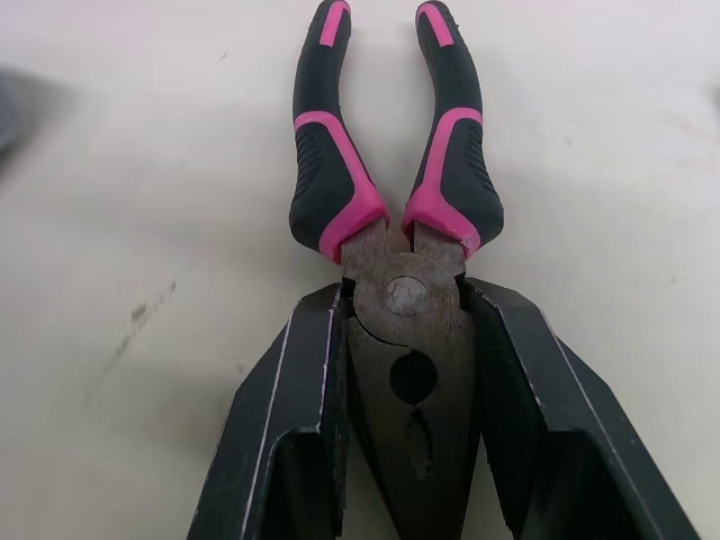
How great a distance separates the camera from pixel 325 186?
0.094 metres

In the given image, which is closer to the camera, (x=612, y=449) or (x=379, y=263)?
(x=612, y=449)

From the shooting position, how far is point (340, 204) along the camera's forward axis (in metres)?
0.092

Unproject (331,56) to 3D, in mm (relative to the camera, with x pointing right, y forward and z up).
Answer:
(-9, 129, 63)

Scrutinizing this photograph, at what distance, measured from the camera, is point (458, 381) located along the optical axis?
3.01 inches

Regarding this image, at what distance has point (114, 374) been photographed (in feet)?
0.325

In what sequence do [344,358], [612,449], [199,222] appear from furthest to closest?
[199,222] → [344,358] → [612,449]

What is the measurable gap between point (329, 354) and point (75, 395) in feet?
0.216

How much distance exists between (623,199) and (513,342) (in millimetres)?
84

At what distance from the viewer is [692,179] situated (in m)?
0.129

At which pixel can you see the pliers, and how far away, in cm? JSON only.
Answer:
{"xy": [456, 169], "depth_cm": 9.7}

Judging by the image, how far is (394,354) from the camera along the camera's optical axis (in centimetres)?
8.0

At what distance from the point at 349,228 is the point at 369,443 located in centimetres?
4.1

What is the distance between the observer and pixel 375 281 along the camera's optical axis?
3.39 inches

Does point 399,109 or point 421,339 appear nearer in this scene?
point 421,339

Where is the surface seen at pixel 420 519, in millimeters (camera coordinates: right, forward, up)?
(10, 71, -40)

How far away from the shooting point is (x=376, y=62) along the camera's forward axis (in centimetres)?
15.2

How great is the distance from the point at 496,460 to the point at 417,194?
0.175ft
